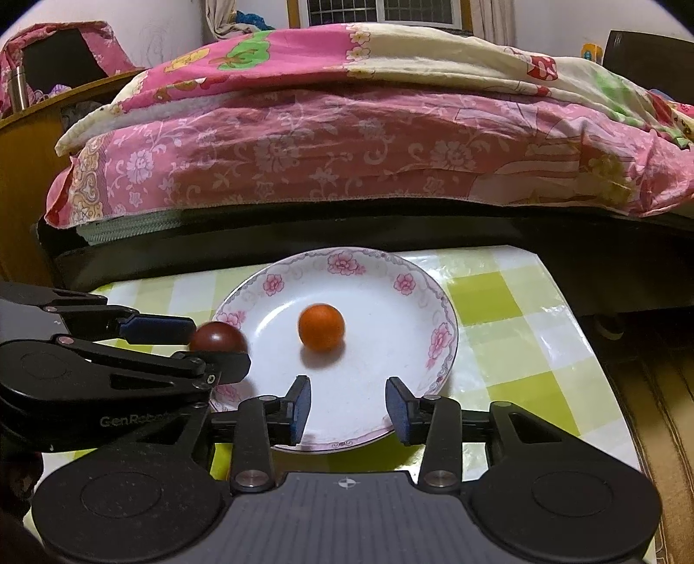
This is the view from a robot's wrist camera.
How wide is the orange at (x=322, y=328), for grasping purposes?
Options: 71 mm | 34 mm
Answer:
34 mm
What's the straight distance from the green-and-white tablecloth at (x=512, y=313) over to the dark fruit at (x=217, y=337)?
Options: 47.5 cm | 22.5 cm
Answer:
22.5 cm
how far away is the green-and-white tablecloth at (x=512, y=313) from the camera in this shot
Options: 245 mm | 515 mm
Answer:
245 mm
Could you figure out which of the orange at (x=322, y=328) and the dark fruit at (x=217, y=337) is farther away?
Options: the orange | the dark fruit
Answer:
the orange
